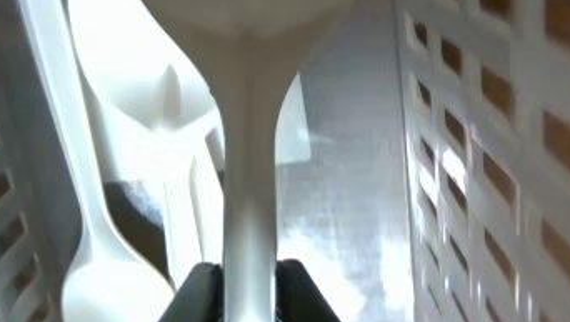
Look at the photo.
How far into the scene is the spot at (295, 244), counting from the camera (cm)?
approximately 15.8 cm
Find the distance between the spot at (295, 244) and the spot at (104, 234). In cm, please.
approximately 5.4 cm
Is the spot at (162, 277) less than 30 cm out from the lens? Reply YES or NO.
YES
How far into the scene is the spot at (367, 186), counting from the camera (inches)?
approximately 5.9 in
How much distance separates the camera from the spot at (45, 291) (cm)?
approximately 15.6 cm
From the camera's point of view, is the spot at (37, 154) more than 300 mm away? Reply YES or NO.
NO
